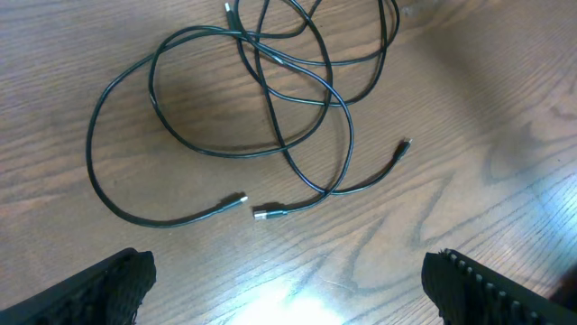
Operator: Please verify whether the lens is less than 20 inches from the spot at pixel x=151, y=99. Return a boolean.
Robot: true
Operator: Tell me the distance between the spot at pixel x=125, y=157 and the spot at pixel x=281, y=198.
Robot: 6.6 inches
Operator: From where this photo was taken, how far away is the spot at pixel x=129, y=88?
Robot: 12.5 inches
Operator: What is the true 3D distance from the spot at pixel x=290, y=253 to the spot at pixel x=129, y=88?
Robot: 9.8 inches
Operator: I'd like to know the distance between the spot at pixel x=71, y=172 and the spot at pixel x=151, y=99.
Robot: 4.2 inches
